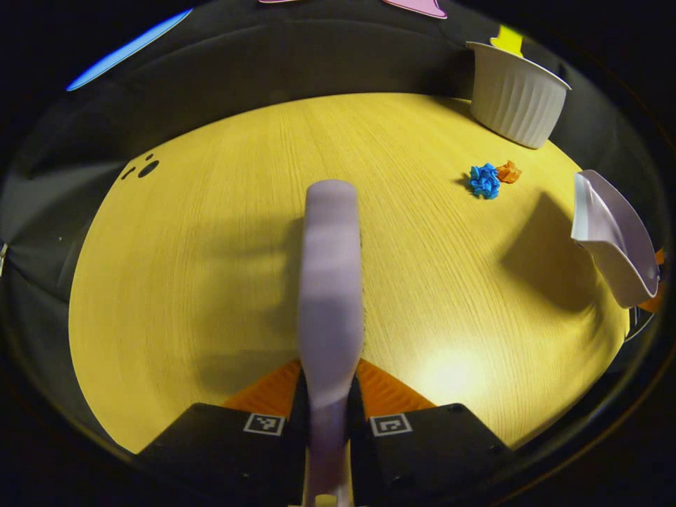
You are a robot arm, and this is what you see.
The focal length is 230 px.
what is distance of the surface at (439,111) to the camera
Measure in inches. 13.6 in
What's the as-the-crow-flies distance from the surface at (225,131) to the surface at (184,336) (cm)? 39.3 cm
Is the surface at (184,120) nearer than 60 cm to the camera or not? Yes
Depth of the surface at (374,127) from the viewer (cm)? 29.3 cm
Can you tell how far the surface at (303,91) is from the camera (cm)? 35.5 cm
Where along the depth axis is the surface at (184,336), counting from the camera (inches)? 5.8 in
